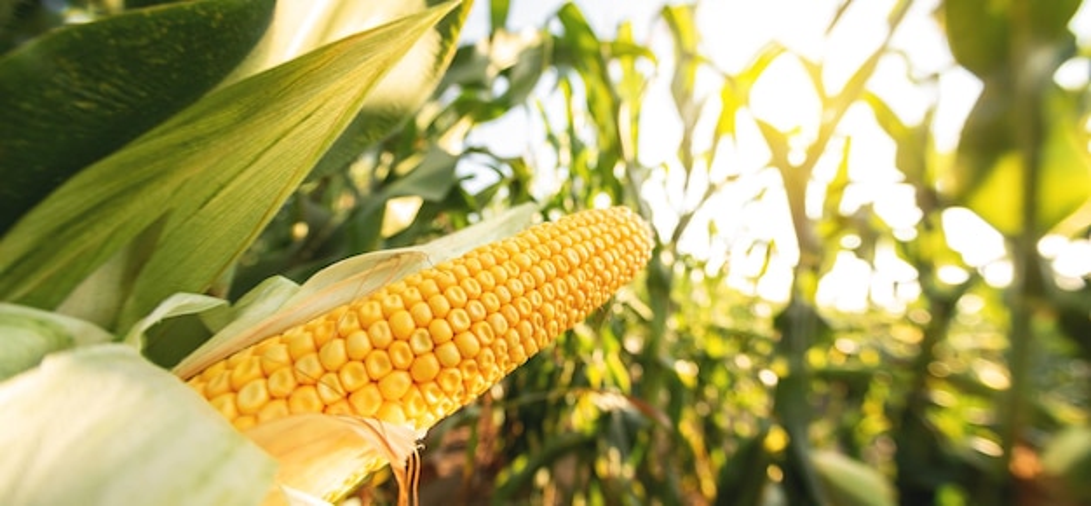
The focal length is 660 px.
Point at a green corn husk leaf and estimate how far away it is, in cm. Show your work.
Location: (345, 285)
Edge pixels: (175, 369), (534, 205)
Size in pixels = √((534 − 175)² + (369 − 205)²) = 395 px
Actual size ≈ 12.5 cm
Distance = focal length × actual size ÷ size in pixels = 660 × 12.5 ÷ 395 = 20.9 cm
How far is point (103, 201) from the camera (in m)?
0.201
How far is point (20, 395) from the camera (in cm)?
12.8
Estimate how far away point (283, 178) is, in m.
0.202
